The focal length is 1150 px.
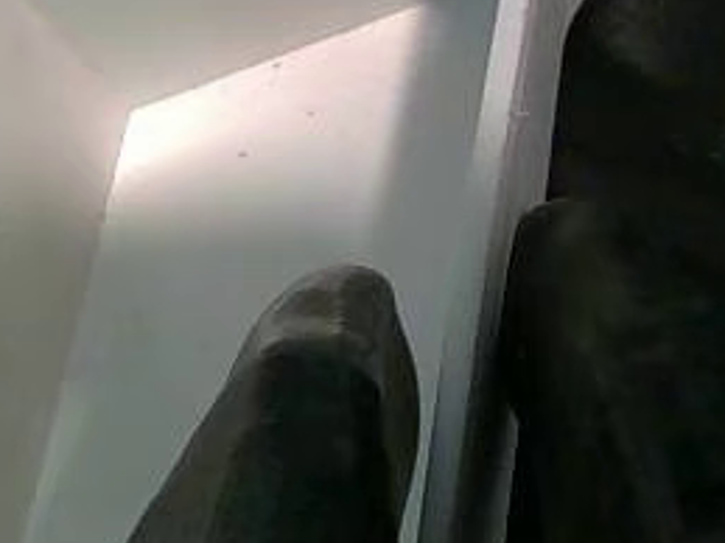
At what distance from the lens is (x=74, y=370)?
0.139 m

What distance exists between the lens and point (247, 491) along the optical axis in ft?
0.219

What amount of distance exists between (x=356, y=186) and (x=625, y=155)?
31 mm

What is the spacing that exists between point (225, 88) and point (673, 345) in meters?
0.089

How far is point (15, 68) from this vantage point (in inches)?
5.25

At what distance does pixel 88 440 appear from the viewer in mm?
134

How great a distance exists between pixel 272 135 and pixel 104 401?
3.8cm

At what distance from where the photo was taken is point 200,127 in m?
0.146

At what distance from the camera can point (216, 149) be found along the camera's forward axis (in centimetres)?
14.4

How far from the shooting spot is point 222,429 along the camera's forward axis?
73 millimetres

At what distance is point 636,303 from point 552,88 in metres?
0.047

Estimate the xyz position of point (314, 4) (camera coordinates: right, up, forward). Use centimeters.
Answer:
(-0.6, 3.3, 14.0)

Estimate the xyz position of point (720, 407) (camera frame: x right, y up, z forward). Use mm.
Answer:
(21, -8, 67)

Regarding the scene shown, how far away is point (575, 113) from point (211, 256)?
4.6 centimetres

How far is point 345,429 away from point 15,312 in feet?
0.242

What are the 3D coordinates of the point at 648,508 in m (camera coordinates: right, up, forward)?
(0.015, -0.013, 0.064)

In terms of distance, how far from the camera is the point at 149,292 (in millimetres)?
140

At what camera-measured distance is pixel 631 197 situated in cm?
12.5
